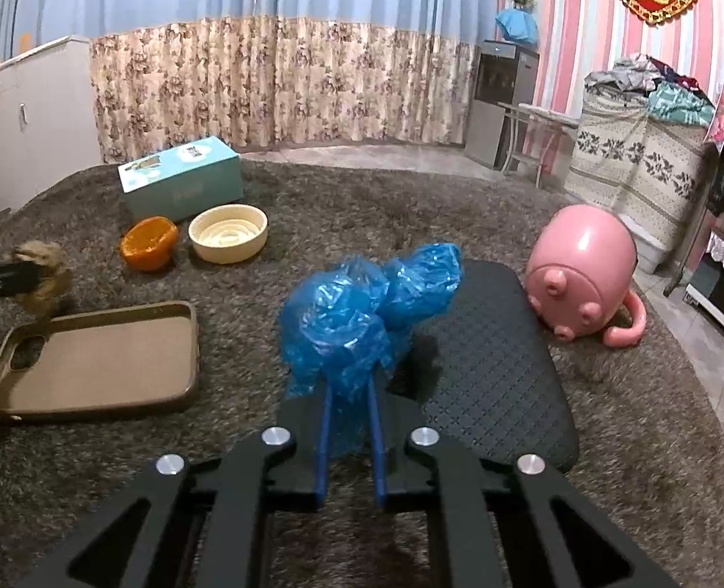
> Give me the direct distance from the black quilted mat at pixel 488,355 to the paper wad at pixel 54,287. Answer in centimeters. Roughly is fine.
26 centimeters
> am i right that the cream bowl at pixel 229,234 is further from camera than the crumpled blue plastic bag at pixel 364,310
yes
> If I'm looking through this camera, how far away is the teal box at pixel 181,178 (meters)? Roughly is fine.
0.25 meters
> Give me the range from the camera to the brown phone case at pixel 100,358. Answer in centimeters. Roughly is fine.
15 centimeters
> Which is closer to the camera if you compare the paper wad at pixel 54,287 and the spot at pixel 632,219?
the paper wad at pixel 54,287
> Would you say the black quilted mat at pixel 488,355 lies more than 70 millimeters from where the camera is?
yes
